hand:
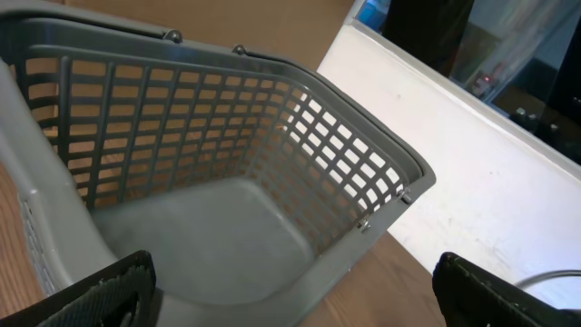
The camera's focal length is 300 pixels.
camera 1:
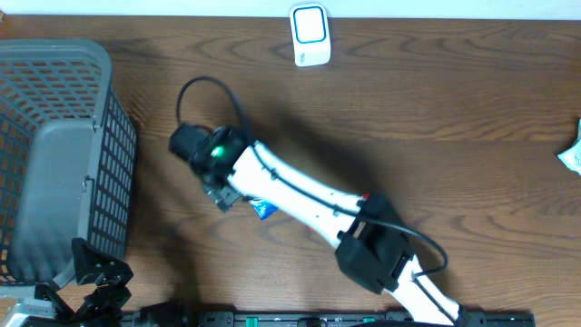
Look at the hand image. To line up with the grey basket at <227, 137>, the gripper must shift left.
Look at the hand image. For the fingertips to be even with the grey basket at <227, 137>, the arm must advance 15.2 in.
